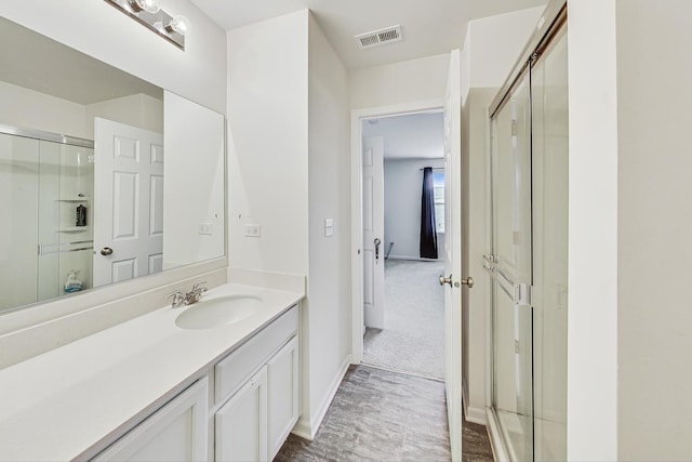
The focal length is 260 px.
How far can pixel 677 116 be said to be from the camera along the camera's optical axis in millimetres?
401

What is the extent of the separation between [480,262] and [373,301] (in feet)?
4.87

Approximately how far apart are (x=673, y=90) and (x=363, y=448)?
1815 mm

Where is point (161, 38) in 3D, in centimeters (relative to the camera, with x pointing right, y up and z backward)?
(-93, 97, -129)

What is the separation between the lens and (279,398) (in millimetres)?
1297

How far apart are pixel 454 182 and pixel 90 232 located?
1.68 meters

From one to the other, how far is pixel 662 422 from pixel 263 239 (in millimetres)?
1597

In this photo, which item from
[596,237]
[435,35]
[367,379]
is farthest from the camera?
[367,379]

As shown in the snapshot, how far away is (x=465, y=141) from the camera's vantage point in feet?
5.75

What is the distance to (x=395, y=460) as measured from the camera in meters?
1.36

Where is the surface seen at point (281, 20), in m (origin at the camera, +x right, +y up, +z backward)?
(-0.38, 1.26, -1.53)

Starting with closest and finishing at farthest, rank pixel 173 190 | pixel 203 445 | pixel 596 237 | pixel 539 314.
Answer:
pixel 596 237 < pixel 203 445 < pixel 539 314 < pixel 173 190

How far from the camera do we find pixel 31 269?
901mm

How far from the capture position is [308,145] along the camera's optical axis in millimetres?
1479

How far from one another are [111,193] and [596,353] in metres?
1.70

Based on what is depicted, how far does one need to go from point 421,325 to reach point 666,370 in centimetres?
278

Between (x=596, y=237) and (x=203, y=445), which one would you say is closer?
(x=596, y=237)

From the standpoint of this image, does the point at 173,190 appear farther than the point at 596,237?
Yes

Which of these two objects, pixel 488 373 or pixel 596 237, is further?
pixel 488 373

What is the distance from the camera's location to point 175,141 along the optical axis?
4.71 ft

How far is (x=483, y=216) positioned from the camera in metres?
1.66

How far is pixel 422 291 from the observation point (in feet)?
13.9

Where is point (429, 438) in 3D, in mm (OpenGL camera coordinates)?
(490, -1213, -1490)
